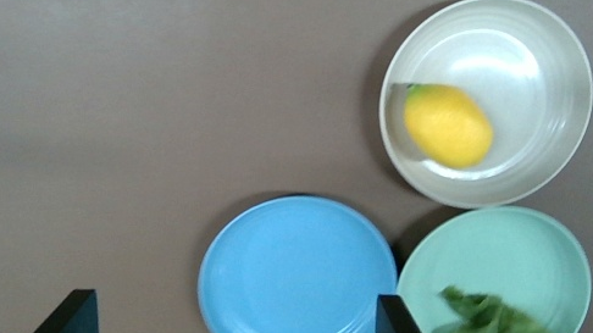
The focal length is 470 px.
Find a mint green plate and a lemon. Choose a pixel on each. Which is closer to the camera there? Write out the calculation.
Mint green plate: at (514, 254), depth ≈ 48.6 cm
Lemon: at (449, 127), depth ≈ 40.3 cm
Comparison: 40.3 < 48.6
Answer: lemon
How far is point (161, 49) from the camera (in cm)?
45.0
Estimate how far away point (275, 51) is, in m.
0.450
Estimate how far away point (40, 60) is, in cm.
45.2
